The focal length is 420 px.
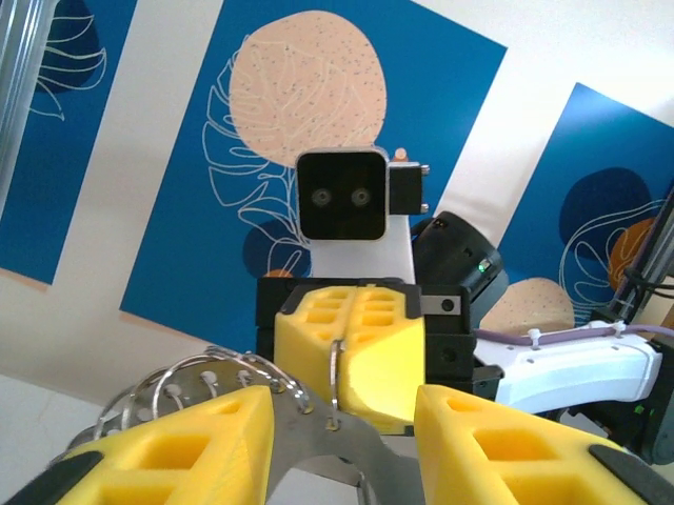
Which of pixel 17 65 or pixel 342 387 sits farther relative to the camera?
pixel 17 65

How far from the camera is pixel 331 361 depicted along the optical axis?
11.4 cm

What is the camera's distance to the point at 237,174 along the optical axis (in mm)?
641

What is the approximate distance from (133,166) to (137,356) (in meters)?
0.312

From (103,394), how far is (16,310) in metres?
0.194

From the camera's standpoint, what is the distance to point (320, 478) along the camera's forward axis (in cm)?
67.7

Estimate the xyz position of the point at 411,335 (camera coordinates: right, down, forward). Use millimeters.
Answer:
(23, 25, 127)

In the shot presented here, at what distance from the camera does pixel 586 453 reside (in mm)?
62

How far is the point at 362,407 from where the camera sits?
113mm

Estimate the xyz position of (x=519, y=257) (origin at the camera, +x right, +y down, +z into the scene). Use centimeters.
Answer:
(30.5, 0.9, 69.2)

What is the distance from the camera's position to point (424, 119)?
2.101 ft

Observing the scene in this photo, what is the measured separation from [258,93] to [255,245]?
0.765ft

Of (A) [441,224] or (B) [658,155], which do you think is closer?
(A) [441,224]

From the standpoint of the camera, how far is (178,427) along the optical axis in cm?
7.3

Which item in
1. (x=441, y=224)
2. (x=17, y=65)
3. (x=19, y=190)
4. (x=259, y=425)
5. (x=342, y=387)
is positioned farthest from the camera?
(x=19, y=190)

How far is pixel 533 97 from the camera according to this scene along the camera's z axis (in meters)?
0.642

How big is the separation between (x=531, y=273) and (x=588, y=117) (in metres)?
0.264
